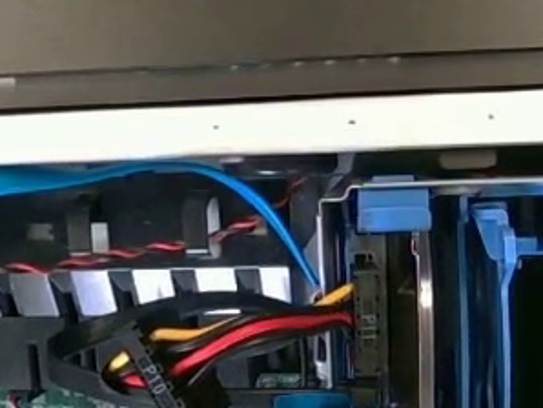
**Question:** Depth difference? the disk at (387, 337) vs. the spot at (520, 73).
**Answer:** 2.6 cm.

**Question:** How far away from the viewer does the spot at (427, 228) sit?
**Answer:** 15.9 cm.

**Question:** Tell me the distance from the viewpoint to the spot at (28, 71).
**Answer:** 15.5 cm.

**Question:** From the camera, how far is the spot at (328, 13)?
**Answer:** 14.5 cm.

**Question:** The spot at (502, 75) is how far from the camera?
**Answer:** 14.2 cm.

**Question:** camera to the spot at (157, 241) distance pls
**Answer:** 22.0 cm.

